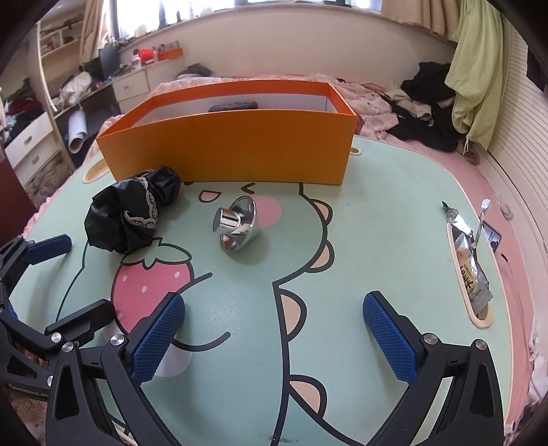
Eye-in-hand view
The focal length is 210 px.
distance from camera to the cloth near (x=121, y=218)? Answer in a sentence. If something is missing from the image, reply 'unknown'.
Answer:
Looking through the camera, the cloth near (x=121, y=218) is about 0.119 m away.
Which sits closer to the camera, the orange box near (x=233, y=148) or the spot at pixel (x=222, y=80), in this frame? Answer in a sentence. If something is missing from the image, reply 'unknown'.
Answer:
Comparing the orange box near (x=233, y=148) with the spot at pixel (x=222, y=80), the nearer to the camera is the orange box near (x=233, y=148).
